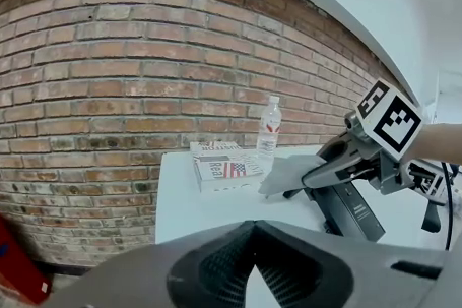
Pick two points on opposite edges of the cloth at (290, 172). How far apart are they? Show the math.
Physical span ~ 5.8 cm
Edges: (288, 157), (294, 189)
Apparent span = sqrt((294 - 288)**2 + (189 - 157)**2) = 33 px
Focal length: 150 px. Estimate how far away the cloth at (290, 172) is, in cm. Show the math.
Distance = focal length * physical span / apparent span = 150 * 5.8 / 33 = 26.4 cm
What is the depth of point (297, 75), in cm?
63.6
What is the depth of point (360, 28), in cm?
57.1
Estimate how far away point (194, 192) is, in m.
0.33
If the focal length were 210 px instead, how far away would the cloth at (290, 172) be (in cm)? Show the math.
Distance = focal length * physical span / apparent span = 210 * 5.8 / 33 = 36.9 cm
